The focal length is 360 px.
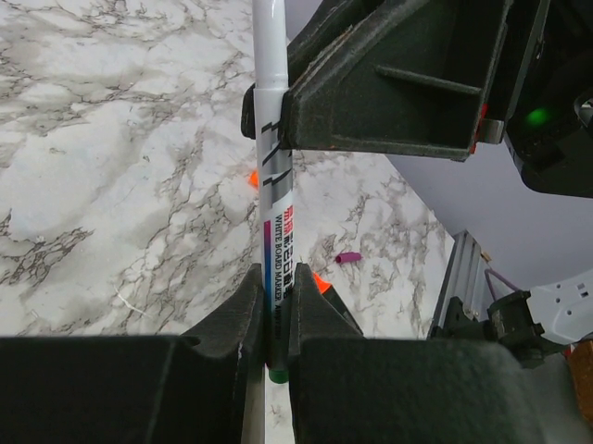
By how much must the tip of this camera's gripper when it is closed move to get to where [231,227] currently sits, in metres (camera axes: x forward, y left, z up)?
(0.254, 0.069, 0.018)

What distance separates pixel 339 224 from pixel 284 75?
0.444 metres

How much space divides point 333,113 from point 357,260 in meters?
0.432

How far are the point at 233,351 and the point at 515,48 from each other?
14.5 cm

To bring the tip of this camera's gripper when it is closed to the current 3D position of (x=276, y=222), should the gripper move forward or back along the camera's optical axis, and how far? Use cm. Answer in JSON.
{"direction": "back", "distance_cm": 4.6}

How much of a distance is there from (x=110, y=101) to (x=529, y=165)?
1.273 feet

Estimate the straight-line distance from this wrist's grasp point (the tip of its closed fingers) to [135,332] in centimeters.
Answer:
20.2

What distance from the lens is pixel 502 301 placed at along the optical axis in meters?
0.498

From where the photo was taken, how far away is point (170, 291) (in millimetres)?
326

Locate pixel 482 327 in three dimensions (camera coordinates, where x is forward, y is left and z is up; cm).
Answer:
(53.3, -27.0, -15.0)

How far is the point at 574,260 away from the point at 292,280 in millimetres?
823

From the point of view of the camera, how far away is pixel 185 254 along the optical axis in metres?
0.352

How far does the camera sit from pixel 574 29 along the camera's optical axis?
0.180 metres

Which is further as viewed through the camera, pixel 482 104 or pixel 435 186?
pixel 435 186

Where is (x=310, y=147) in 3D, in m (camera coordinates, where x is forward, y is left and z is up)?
(0.095, -0.003, 0.021)

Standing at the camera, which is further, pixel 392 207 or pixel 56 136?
pixel 392 207

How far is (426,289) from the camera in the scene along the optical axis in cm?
59.5

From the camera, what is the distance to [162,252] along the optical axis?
1.112 feet

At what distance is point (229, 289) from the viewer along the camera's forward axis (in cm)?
36.5

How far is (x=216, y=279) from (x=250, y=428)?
298 mm

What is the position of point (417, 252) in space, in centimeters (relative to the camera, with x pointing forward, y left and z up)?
(63.5, -20.6, -4.5)

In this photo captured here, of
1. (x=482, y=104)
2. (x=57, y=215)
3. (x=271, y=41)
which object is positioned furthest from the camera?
(x=57, y=215)

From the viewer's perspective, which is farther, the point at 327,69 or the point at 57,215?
the point at 57,215

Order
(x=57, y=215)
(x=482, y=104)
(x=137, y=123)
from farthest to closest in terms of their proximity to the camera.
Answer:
(x=137, y=123), (x=57, y=215), (x=482, y=104)

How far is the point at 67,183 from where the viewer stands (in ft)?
1.027

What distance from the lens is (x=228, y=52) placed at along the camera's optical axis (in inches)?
22.04

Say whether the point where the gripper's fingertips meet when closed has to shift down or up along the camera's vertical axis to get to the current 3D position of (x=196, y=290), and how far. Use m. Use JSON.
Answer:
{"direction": "down", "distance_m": 0.042}
